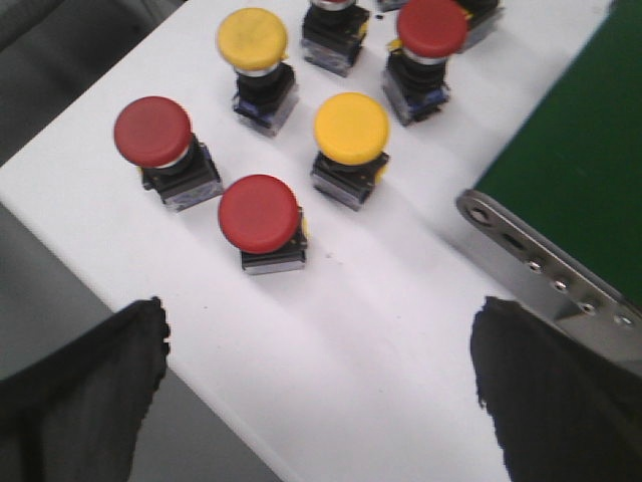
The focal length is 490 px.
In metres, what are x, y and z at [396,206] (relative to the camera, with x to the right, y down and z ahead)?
(0.047, -0.008, 0.306)

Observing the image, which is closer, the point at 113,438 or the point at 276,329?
the point at 113,438

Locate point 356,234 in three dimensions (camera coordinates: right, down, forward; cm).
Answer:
(2.1, 1.0, 30.1)

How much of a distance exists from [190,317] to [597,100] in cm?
24.8

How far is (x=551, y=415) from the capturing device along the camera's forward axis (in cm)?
8.4

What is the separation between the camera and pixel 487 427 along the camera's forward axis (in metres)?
0.266

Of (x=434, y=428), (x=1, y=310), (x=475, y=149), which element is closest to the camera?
(x=434, y=428)

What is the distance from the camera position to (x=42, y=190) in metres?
0.311

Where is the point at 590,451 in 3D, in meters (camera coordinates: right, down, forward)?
(0.039, 0.034, 0.073)

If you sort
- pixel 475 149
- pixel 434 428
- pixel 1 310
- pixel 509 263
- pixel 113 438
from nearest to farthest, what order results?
pixel 113 438
pixel 434 428
pixel 509 263
pixel 475 149
pixel 1 310

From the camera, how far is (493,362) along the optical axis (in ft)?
0.351

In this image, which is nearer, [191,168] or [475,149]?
[191,168]

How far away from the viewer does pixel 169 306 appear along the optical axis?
0.288m

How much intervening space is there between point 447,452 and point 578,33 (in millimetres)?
287

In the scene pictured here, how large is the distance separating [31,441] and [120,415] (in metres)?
0.026

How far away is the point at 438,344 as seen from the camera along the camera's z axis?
280 millimetres

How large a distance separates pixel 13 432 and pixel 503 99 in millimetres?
327

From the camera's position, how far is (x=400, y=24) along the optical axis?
26.0cm

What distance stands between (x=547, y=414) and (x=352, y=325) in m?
0.202

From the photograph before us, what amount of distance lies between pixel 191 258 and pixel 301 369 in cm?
9.3

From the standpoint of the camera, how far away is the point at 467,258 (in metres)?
0.296

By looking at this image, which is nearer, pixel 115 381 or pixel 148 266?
pixel 115 381

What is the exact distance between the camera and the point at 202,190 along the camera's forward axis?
0.961 ft
